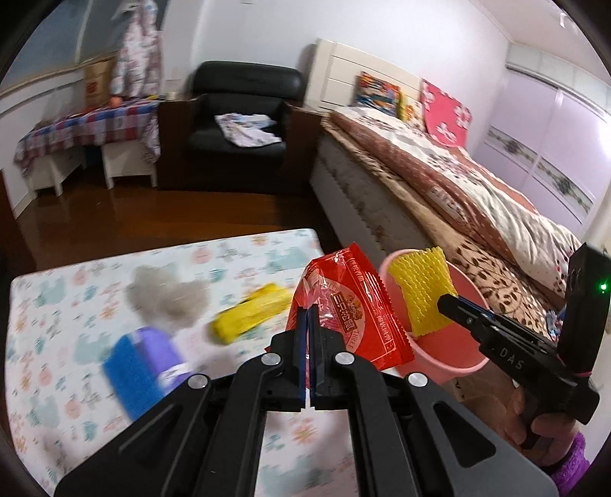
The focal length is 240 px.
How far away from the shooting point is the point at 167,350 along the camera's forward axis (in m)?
0.176

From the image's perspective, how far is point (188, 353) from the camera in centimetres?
20.1

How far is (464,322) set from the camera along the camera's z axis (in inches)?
6.08

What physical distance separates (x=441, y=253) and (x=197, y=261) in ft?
0.937

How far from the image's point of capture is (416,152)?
74.9 cm

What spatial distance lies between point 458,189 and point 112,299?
30.59 inches

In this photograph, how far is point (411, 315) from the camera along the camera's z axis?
0.648 ft

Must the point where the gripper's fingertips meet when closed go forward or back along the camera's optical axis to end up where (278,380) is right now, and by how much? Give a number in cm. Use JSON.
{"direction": "back", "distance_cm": 5.8}

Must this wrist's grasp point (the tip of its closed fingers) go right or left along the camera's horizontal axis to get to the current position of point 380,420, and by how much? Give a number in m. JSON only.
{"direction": "right", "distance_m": 0.020}

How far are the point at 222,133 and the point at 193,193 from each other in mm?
388

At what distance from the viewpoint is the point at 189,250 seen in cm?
28.7

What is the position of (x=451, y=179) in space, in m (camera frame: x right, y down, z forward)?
(0.426, -0.213, 0.573)

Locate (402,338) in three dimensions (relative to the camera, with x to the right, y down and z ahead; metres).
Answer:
(0.063, 0.057, 0.137)

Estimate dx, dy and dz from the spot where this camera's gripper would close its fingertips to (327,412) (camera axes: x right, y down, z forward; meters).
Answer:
(0.021, 0.121, 0.059)

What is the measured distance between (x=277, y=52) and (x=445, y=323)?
1.969 metres

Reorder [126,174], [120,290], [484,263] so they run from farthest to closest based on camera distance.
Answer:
[126,174] > [484,263] > [120,290]

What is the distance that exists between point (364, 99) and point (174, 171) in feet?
4.679

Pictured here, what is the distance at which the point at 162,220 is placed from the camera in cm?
102.6

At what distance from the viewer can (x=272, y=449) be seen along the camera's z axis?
0.152 metres

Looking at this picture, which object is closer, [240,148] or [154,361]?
[154,361]

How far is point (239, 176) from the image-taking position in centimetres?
123.4

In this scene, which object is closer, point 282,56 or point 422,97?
point 282,56

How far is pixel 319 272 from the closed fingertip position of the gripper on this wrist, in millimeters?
38

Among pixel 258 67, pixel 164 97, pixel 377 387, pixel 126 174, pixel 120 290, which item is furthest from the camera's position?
pixel 258 67

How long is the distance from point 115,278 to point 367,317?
292mm

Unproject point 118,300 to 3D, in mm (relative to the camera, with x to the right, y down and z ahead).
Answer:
(-224, 57, 210)

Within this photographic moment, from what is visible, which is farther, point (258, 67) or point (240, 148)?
point (258, 67)
